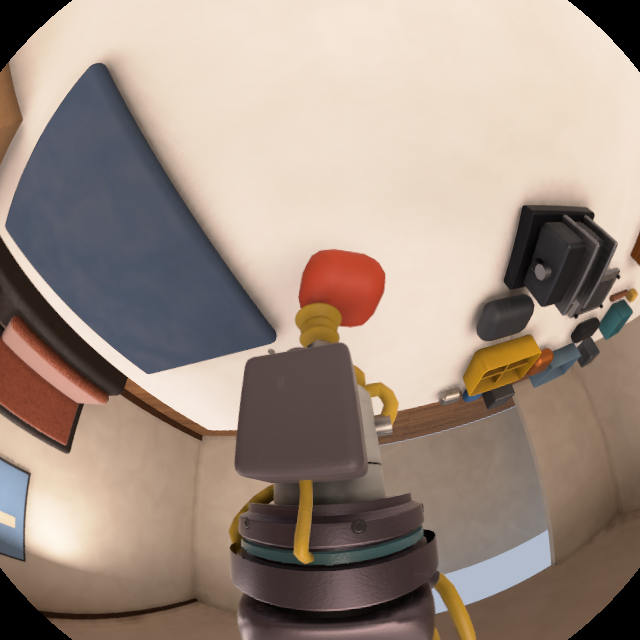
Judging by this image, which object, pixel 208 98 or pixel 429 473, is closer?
pixel 208 98

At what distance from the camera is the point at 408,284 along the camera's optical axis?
0.23 m

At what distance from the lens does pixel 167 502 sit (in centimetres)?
198.7

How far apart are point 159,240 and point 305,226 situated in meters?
0.12

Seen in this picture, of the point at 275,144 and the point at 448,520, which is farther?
the point at 448,520

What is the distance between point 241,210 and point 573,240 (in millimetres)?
288

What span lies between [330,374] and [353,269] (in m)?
0.07

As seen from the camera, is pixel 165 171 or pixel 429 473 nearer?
pixel 165 171

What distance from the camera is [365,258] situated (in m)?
0.12

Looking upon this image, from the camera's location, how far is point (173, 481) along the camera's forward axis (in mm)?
2246

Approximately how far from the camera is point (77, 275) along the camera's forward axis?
163 mm

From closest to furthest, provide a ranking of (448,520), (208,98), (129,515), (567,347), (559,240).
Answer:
1. (208,98)
2. (559,240)
3. (567,347)
4. (129,515)
5. (448,520)

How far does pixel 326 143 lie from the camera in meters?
0.13

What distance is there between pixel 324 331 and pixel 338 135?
12.9 centimetres

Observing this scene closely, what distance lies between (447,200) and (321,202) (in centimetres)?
10.3

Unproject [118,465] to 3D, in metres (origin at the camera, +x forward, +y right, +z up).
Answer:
(1.583, -2.083, -1.504)

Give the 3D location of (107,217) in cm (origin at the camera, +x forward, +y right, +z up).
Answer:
(13.1, -17.1, 8.3)

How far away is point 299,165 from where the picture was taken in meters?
0.14

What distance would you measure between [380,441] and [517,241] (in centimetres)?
414.7

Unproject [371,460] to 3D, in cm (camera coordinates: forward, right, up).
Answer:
(6.9, 1.7, -4.6)

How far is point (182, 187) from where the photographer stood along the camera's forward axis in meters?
0.14

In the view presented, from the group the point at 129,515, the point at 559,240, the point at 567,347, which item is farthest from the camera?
the point at 129,515

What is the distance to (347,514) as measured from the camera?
4.7 cm
